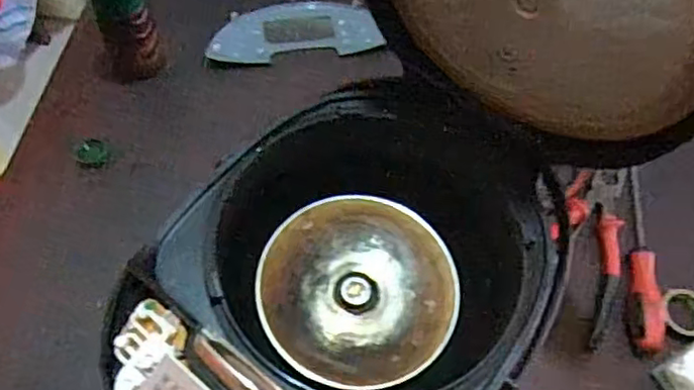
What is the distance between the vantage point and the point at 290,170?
23.58 inches

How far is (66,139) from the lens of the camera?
0.682 metres

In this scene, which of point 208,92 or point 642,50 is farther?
point 208,92

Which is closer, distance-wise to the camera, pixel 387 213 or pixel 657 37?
pixel 657 37

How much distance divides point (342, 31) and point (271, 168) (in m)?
0.265

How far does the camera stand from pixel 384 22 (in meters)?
0.517

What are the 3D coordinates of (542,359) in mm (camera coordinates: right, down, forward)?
(182, 153, 609)

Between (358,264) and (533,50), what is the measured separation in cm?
24.9

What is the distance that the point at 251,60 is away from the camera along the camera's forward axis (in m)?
0.750

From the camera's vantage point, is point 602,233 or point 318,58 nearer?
point 602,233

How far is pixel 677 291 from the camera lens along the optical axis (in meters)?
0.644

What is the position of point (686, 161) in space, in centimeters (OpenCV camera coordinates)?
(47.4, -4.8, 91.3)

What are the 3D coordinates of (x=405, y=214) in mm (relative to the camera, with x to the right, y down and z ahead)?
(55, 19, 612)

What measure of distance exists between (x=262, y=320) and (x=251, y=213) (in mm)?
97

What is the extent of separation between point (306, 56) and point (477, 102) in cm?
31.4

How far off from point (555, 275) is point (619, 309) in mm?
187

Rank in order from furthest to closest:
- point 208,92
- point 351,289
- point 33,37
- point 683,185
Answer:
1. point 33,37
2. point 683,185
3. point 208,92
4. point 351,289

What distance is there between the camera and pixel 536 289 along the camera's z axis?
0.478 m

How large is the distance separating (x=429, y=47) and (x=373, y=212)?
0.572ft

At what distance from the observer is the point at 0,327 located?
609 millimetres

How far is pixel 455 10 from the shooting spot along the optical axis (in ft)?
1.529

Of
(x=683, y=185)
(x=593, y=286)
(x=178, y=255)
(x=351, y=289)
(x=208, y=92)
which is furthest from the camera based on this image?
(x=683, y=185)

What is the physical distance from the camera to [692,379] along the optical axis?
0.577 metres
